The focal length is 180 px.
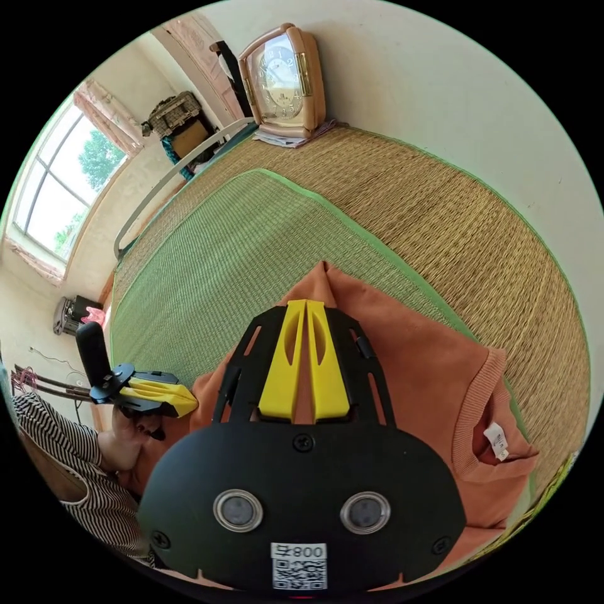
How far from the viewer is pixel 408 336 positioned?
14.6cm

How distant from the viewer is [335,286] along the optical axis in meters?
0.180

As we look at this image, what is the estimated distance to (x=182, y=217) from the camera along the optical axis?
0.414 meters

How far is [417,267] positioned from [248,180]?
408mm

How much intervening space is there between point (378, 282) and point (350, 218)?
4.11 inches

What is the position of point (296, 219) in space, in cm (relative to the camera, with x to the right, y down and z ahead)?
(-1.3, -12.9, 25.1)

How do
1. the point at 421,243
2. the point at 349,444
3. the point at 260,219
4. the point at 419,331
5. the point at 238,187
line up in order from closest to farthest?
the point at 349,444
the point at 419,331
the point at 421,243
the point at 260,219
the point at 238,187

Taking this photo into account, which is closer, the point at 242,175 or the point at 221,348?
the point at 221,348

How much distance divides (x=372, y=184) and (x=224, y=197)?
33.8cm

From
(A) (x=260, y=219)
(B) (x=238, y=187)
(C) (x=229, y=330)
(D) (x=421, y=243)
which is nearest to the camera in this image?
(D) (x=421, y=243)

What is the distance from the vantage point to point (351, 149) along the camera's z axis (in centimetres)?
28.0

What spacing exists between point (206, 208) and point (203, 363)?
14.93 inches

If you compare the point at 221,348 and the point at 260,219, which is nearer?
the point at 221,348

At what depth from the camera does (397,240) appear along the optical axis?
0.197 meters

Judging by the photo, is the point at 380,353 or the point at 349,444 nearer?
the point at 349,444

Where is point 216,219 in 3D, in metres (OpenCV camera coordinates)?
(-0.193, -0.188, 0.336)

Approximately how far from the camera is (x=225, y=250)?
0.941 feet

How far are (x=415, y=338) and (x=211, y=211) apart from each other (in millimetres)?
468

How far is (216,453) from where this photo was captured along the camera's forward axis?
0.039 m

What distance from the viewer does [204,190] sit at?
0.424m

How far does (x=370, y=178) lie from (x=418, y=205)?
9.5 cm

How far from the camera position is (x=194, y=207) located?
0.408 meters

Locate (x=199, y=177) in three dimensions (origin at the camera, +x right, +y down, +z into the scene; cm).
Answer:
(-40.0, -48.8, 50.0)
